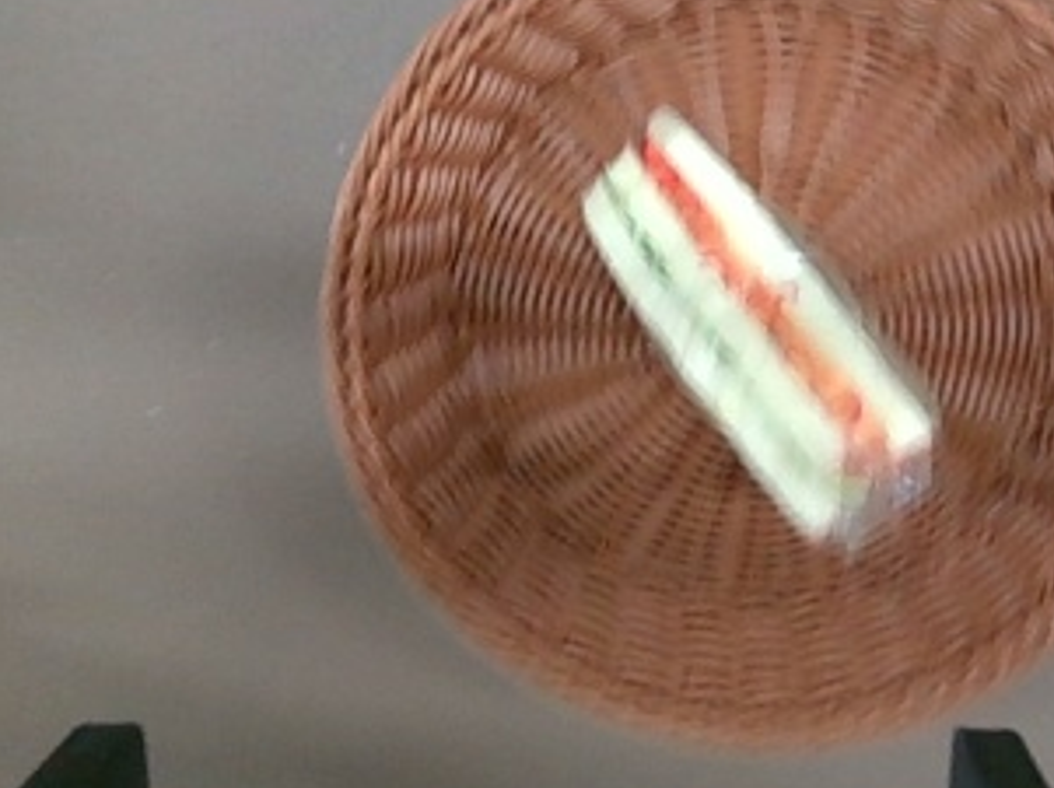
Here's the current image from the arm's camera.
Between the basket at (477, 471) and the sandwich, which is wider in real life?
the basket
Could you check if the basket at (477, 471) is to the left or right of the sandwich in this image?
left
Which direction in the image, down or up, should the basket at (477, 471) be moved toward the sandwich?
up
